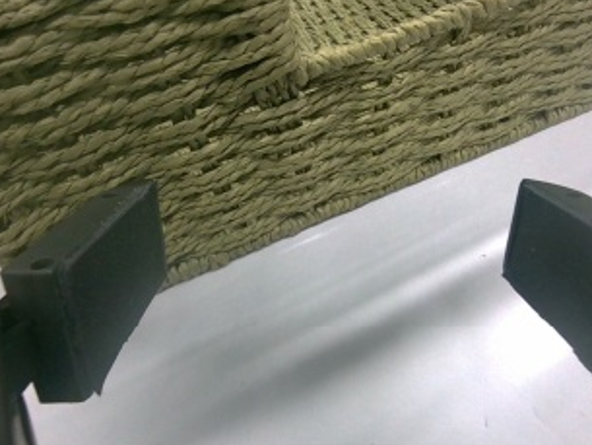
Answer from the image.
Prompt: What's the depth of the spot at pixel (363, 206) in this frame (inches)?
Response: around 6.4 inches

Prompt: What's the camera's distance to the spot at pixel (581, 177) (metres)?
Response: around 0.161 metres

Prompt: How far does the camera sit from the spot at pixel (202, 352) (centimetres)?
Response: around 13.4 centimetres

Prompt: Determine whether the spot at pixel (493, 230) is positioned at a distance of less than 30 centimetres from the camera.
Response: yep

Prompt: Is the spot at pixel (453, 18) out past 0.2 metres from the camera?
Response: nope

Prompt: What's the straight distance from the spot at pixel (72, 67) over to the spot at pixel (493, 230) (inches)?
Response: around 5.5 inches

